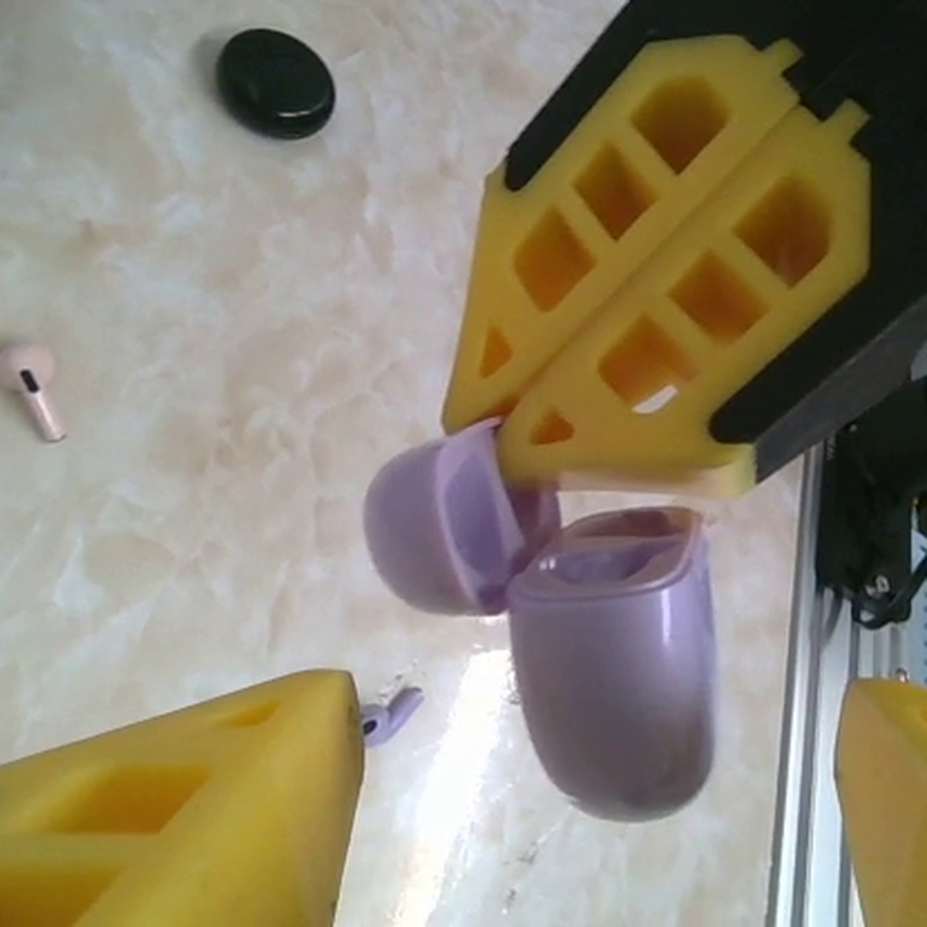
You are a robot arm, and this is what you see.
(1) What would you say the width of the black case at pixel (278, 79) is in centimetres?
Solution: About 4.7 centimeters.
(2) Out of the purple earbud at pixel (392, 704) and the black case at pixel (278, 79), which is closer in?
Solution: The purple earbud is the nearer one.
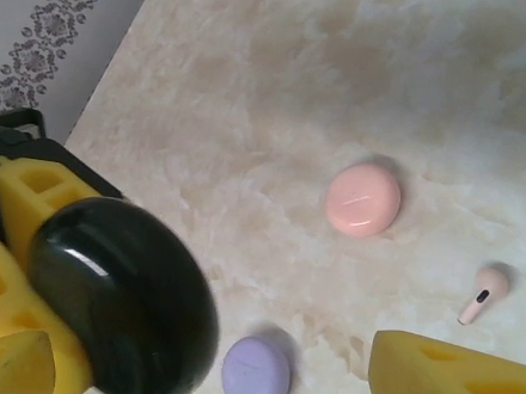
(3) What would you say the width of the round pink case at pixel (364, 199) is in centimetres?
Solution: About 4.8 centimeters.
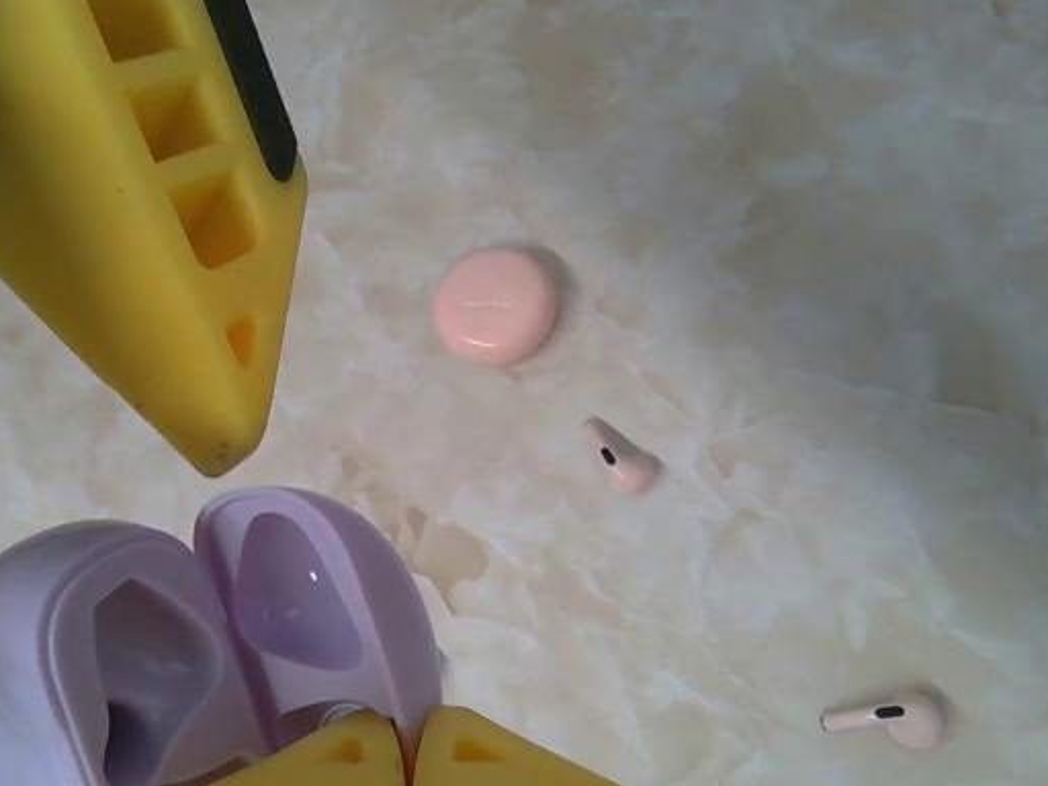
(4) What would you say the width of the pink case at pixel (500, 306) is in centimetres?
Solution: About 4.8 centimeters.
